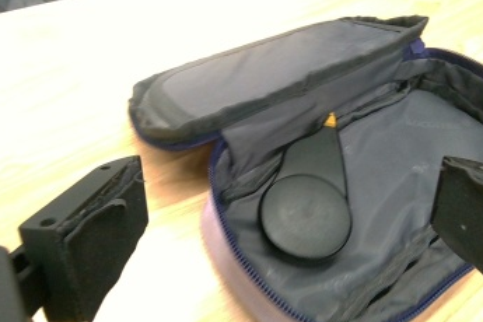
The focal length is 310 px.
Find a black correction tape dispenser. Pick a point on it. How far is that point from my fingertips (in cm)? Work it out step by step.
Where the fingertips would meet: at (283, 182), depth ≈ 11.4 cm
Black correction tape dispenser: at (304, 205), depth ≈ 16.0 cm
Ahead = object depth - fingertip depth = 16.0 - 11.4 = 4.6 cm
Right of the fingertips ≈ 1.5 cm
Down from the fingertips ≈ 1.5 cm
Total distance = sqrt(ahead^2 + right^2 + down^2) = sqrt(4.6^2 + 1.5^2 + 1.5^2) = 5.1 cm
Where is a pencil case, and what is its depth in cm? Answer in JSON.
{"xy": [419, 105], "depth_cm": 23.2}
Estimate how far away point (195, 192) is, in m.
0.191
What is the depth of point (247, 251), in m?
0.161
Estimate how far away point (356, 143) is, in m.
0.209
